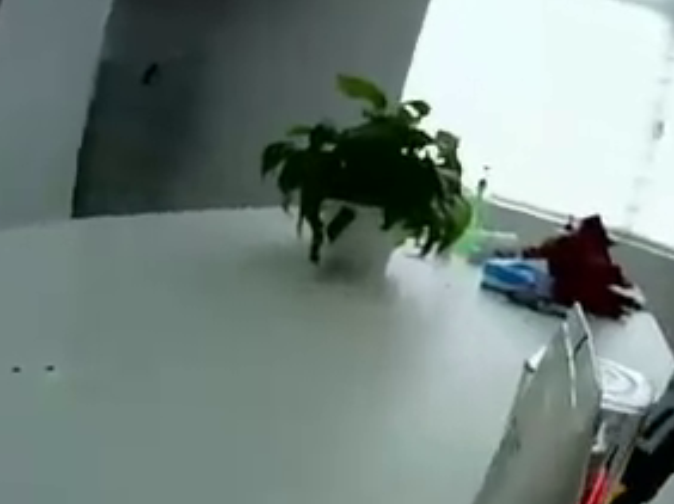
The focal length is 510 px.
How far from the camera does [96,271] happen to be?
26.93 inches

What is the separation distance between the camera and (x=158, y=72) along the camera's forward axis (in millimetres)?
3055

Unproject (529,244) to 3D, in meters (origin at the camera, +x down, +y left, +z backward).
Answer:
(-0.045, -0.855, -2.157)

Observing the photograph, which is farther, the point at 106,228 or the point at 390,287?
the point at 106,228

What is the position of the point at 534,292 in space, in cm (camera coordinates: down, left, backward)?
(7.4, -38.0, -92.6)

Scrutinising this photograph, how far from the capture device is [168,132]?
3.035 metres

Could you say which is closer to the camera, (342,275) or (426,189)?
(426,189)

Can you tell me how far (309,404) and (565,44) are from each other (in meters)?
2.259

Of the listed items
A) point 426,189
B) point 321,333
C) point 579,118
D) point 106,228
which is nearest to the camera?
point 321,333

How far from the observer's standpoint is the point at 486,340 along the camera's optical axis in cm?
67.6

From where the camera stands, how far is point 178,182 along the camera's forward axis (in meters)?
3.022

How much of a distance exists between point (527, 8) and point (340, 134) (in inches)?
72.01

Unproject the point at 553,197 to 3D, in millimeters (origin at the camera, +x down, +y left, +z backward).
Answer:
(-274, -969, -2158)

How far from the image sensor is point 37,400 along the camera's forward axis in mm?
343

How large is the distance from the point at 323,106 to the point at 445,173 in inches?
73.47

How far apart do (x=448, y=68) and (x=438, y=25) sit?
24.7cm

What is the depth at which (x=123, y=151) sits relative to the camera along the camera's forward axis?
322.4 cm

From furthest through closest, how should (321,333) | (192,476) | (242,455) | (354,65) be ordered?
(354,65), (321,333), (242,455), (192,476)

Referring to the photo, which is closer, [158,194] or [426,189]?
[426,189]

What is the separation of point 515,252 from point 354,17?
1.677 m

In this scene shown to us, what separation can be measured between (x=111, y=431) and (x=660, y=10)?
256.4cm

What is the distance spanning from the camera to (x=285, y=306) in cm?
66.9

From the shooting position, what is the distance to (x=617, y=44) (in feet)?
6.427
